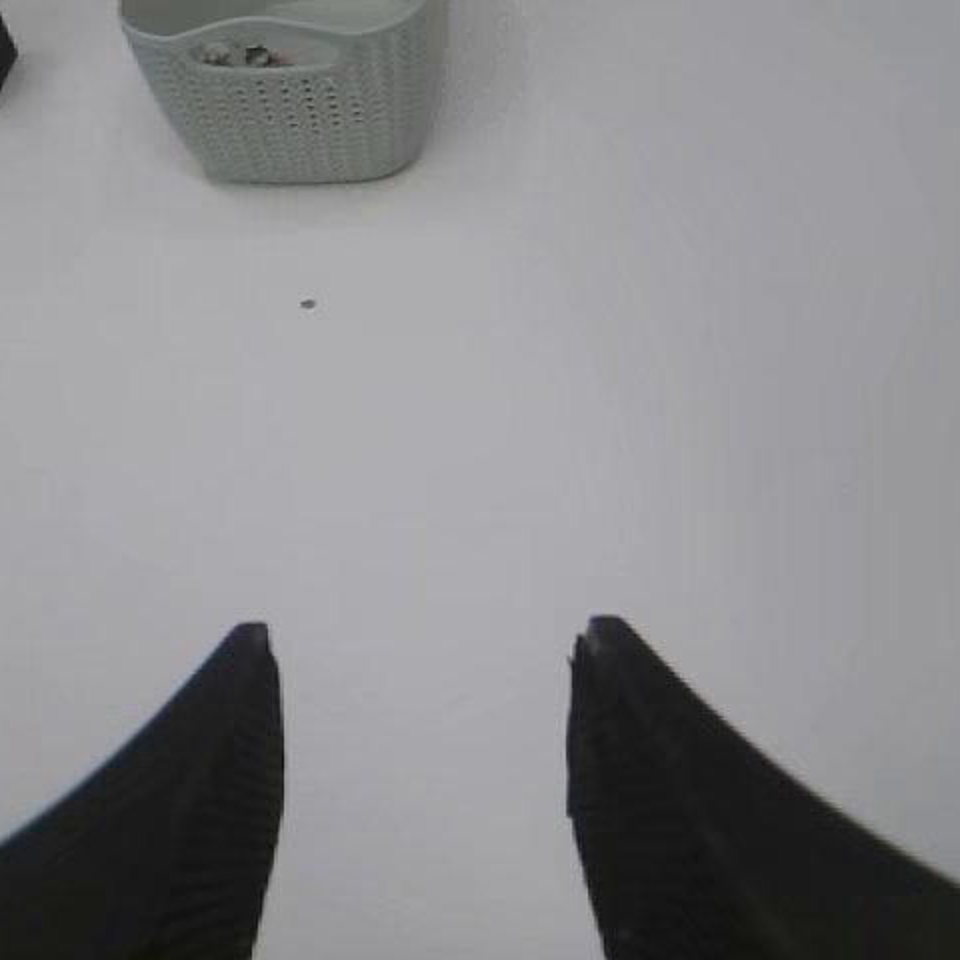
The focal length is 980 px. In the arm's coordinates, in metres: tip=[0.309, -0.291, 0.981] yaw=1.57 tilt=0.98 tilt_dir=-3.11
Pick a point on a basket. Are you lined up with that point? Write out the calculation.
Basket: at (339, 111)
Spot straight below the gripper: (453, 887)
Error right in the picture ≈ -0.042 m
Error up in the picture ≈ 0.337 m
Picture right, in the arm's axes = (cos(yaw), sin(yaw)) = (cos(1.57), sin(1.57)) = (0.001, 1.000)
Picture up, in the arm's axes = (-sin(yaw), cos(yaw)) = (-1.000, 0.001)
Move = error right × picture right + error up × picture up = -0.042 × (0.001, 1.000) + 0.337 × (-1.000, 0.001) = (-0.337, -0.042) m
Goal = tip + move = (0.309, -0.291) + (-0.337, -0.042) = (-0.028, -0.333) m
Length of the move = √((-0.337)² + (-0.042)²) = 0.340 m
Lined up (within 0.02 m)? 0.340 ≥ 0.02, so no
